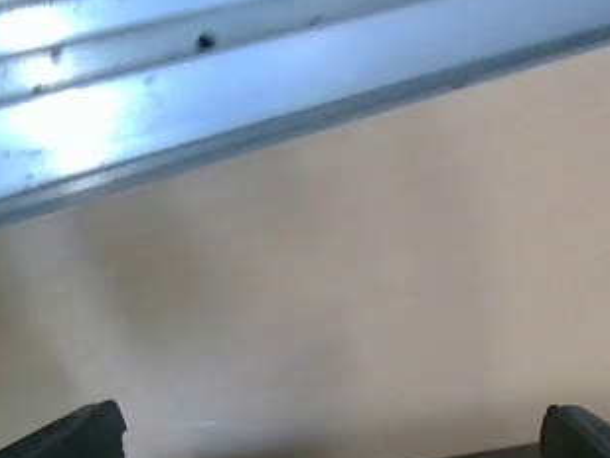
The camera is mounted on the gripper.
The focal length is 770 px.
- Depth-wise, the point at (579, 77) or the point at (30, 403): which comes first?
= point at (30, 403)
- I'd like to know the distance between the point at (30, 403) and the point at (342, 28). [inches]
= 4.6
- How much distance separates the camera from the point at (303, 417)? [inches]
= 7.8
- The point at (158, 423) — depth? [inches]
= 7.2
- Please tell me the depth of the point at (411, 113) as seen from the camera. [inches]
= 7.9
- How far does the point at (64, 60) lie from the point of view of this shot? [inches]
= 6.9
